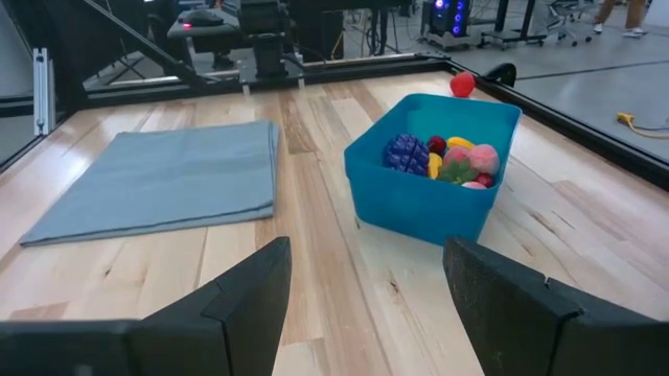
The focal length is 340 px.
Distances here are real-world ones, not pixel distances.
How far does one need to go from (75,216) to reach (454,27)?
4.581 metres

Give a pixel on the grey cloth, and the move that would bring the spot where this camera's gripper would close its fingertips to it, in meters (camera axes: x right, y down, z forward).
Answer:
(158, 178), offset (-0.218, -0.032, 0.285)

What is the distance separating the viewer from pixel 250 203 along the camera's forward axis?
34.4cm

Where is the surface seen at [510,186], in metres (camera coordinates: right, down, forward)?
(0.186, -0.003, 0.357)

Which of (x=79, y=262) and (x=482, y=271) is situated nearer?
(x=482, y=271)

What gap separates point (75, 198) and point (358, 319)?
0.335m

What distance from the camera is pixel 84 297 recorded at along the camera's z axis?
0.256 m

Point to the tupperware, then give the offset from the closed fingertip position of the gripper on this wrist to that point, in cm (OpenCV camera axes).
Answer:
(418, 204), offset (5.6, -0.7, 16.0)

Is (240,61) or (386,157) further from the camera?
(240,61)

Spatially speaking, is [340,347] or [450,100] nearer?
[340,347]

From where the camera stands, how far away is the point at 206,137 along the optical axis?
482mm

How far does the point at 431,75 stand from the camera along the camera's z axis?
2.296 feet

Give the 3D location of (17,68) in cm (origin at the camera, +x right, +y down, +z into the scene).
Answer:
(-272.4, -103.6, 287.2)

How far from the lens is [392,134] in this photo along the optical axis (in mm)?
376

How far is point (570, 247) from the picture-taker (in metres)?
0.280

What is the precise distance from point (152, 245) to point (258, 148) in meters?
0.186

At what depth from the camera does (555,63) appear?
3.645 m

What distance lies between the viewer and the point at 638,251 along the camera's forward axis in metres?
0.272

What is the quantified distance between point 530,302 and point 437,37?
15.724 ft
